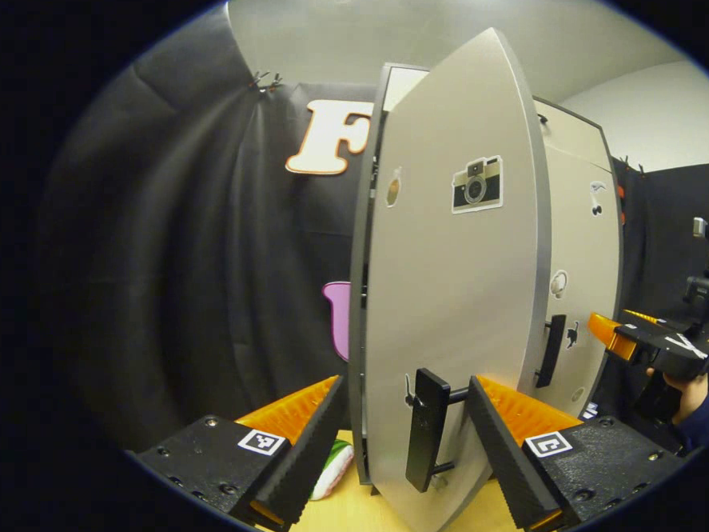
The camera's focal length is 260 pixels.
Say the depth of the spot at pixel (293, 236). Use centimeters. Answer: 70.6
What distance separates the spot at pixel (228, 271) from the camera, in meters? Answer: 0.675
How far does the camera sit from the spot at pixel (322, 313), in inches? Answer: 28.3
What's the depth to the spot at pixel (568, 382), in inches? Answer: 12.0
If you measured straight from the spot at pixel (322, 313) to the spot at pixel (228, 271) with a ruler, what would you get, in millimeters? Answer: 307
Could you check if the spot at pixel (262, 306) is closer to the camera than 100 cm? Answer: Yep.
